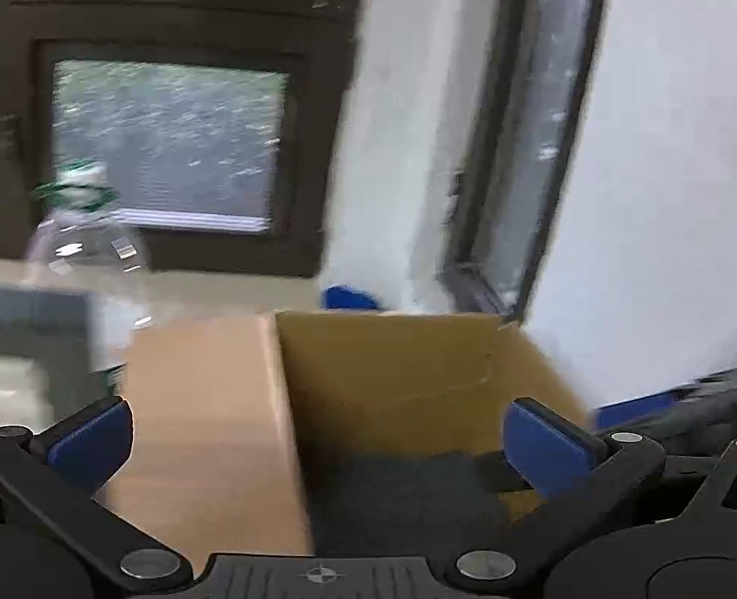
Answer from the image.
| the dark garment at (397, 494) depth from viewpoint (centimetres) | 58 |
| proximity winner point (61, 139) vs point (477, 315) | point (477, 315) |
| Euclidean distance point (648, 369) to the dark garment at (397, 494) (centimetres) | 28 |
